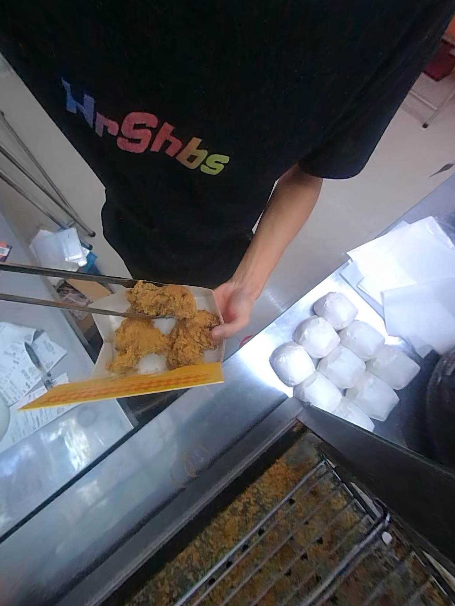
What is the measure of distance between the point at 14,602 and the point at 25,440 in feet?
1.053

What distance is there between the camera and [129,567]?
31.8 cm

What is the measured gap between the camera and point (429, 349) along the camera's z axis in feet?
1.708

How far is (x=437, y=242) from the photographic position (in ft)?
1.983

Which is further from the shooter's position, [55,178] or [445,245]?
[55,178]

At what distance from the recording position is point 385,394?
0.472 metres

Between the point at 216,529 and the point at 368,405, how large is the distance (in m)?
0.358

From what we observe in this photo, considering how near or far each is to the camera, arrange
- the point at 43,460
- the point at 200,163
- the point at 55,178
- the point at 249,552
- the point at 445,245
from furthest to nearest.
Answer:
1. the point at 55,178
2. the point at 445,245
3. the point at 43,460
4. the point at 249,552
5. the point at 200,163

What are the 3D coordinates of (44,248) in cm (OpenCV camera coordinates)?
(-97.3, -29.1, 117.6)

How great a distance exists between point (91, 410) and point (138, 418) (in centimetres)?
10.1

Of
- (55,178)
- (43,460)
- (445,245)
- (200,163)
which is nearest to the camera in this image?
(200,163)

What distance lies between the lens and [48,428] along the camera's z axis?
1.527ft

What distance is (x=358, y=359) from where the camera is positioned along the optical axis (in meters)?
0.484

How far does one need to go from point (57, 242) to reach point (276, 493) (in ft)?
4.738

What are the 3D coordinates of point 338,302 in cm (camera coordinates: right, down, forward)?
(25.1, -0.1, 50.1)

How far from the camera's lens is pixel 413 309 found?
54.0 centimetres

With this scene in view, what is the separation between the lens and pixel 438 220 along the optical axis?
617 millimetres

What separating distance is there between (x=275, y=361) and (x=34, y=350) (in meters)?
0.546

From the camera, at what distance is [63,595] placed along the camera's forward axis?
409 mm

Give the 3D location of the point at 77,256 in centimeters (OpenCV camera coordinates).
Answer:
(-78.5, -24.6, 116.2)

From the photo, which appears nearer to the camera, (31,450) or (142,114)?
(142,114)

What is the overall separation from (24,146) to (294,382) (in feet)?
8.919

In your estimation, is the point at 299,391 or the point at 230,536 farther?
the point at 299,391
